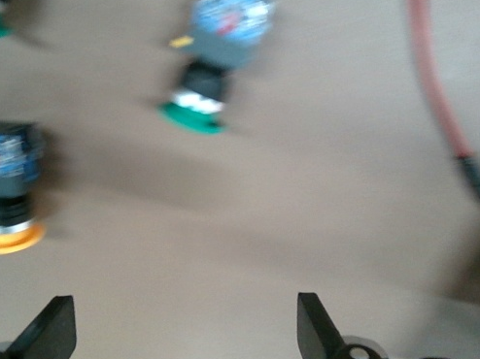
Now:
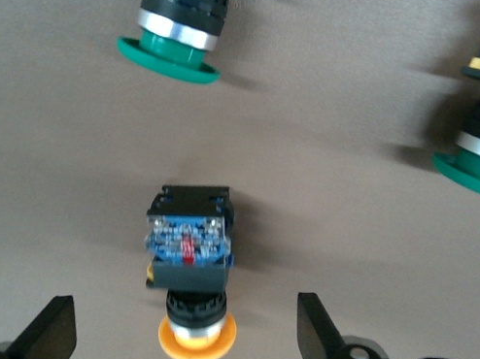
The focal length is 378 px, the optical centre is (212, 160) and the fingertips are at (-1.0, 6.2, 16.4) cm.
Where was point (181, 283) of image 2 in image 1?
out of view
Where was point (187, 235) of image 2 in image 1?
out of view
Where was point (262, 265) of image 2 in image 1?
[67, 188]
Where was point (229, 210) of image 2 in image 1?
[30, 138]
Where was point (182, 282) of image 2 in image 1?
out of view
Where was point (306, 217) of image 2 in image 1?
[95, 150]
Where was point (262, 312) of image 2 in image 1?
[70, 226]
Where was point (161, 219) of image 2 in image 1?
out of view
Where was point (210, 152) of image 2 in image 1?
[17, 96]
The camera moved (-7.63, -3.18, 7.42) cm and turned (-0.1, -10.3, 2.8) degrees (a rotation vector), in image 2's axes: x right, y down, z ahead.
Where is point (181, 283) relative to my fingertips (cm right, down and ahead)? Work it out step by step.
Same point in image 1: out of view, so can't triangulate
Estimated depth ≈ 16.6 cm
Right of the camera = (x - centre x) · depth / focal length = (181 - 212) · 16.6 / 378 = -1.4 cm
Down from the camera = (y - centre y) · depth / focal length = (283 - 160) · 16.6 / 378 = 5.4 cm
From the fingertips = (right, down, depth) - fingertips = (-1.4, 5.4, 16.6) - (-1.0, 6.2, 16.4) = (-0.4, -0.8, 0.2) cm
Would the fingertips close on that exact spot? yes
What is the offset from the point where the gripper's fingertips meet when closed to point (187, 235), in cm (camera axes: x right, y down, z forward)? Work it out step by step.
Same point in image 1: out of view, so can't triangulate
Estimated depth ≈ 15.7 cm
Right of the camera = (x - centre x) · depth / focal length = (187 - 212) · 15.7 / 378 = -1.0 cm
Down from the camera = (y - centre y) · depth / focal length = (235 - 160) · 15.7 / 378 = 3.1 cm
From the fingertips = (right, down, depth) - fingertips = (-1.0, 3.1, 15.7) - (-1.0, 6.2, 16.4) = (0.0, -3.1, -0.7) cm
Would the fingertips close on that exact spot? no
